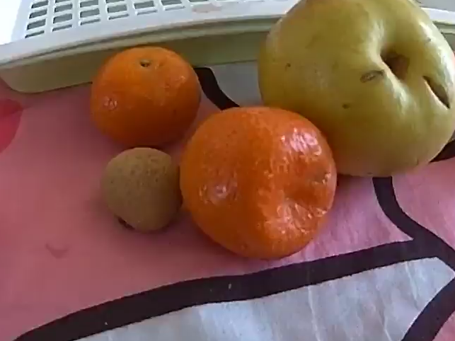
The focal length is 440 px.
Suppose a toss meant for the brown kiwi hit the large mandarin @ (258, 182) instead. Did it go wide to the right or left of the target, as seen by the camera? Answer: right
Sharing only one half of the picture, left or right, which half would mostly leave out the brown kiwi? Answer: right
